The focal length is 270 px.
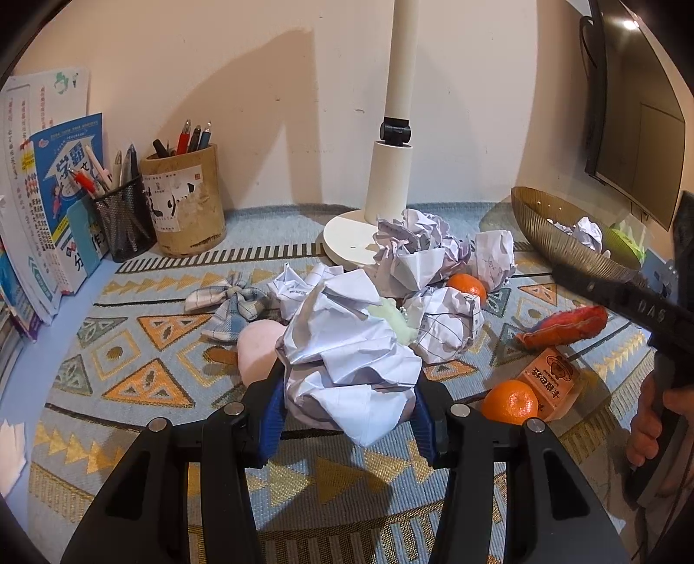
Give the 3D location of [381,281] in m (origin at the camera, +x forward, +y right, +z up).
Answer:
(0.184, 0.026, 0.005)

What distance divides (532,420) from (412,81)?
0.30 m

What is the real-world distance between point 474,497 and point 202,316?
0.22m

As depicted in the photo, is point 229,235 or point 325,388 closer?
point 325,388

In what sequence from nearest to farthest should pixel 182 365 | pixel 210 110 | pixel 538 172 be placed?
pixel 182 365, pixel 210 110, pixel 538 172

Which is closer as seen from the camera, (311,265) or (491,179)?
(311,265)

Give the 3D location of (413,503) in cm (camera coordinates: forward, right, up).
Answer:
(10.3, 3.7, -11.3)

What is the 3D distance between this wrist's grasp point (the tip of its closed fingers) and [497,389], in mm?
96

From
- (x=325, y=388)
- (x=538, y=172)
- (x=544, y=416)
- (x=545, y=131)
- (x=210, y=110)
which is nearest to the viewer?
(x=325, y=388)

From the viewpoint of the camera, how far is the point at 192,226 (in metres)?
0.26

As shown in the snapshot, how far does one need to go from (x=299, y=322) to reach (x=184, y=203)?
23.3 cm

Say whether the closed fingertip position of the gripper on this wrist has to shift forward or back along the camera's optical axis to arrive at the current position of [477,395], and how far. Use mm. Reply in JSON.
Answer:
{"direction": "forward", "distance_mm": 26}

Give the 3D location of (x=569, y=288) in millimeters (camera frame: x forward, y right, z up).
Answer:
(259, 299, 1)

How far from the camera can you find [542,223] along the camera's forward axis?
27.1cm

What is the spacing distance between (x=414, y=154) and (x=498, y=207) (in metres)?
0.19

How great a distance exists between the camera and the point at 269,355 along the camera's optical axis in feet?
0.42

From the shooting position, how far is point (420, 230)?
214 mm

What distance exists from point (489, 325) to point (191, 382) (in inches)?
9.55

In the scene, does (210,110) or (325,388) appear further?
(210,110)

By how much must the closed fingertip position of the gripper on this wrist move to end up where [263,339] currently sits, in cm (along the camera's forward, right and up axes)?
(0.5, -4.2, 0.8)

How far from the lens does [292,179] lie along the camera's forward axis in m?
0.33

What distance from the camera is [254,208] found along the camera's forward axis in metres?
0.35

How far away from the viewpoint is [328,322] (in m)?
0.09

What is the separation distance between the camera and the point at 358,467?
0.12 meters

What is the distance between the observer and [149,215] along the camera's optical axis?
0.927 feet

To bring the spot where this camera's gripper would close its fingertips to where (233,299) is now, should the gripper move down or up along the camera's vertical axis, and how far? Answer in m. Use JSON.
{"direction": "up", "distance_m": 0.027}

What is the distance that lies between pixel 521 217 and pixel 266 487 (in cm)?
42.3
